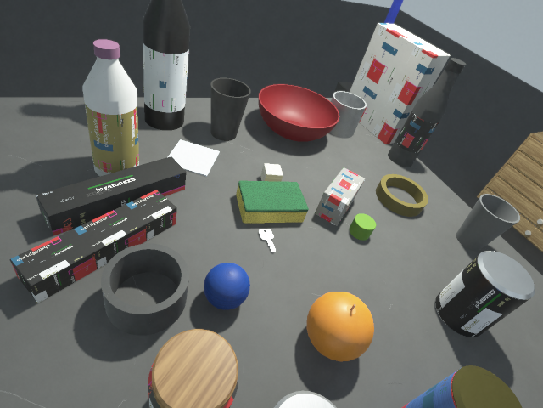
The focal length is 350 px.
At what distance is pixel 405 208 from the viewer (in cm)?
64.8

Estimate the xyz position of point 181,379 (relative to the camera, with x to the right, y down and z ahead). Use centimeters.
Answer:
(-7.1, 14.0, 27.8)

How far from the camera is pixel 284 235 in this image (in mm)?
552

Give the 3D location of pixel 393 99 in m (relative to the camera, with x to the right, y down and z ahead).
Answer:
(0.279, -0.238, 0.798)

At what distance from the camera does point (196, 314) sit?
0.425 m

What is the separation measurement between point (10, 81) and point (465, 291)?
90.86 inches

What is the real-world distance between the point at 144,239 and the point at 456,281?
43.4 centimetres

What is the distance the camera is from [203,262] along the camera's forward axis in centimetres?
48.1

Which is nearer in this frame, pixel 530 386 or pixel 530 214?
pixel 530 386

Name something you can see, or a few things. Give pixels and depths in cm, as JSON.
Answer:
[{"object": "box", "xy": [108, 193], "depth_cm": 48.0}, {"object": "bottle", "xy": [111, 111], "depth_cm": 47.2}, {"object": "block", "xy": [271, 172], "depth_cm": 61.0}]

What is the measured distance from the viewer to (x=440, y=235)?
64.2 centimetres

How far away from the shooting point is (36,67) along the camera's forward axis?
202.4 centimetres

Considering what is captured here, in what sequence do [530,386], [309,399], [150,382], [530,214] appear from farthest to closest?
[530,214] → [530,386] → [309,399] → [150,382]

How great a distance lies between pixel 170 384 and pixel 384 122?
738mm

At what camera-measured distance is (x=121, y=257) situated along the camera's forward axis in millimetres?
402

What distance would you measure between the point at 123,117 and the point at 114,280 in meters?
0.225

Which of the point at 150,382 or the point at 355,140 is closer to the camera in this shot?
the point at 150,382

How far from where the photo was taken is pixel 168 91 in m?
0.625
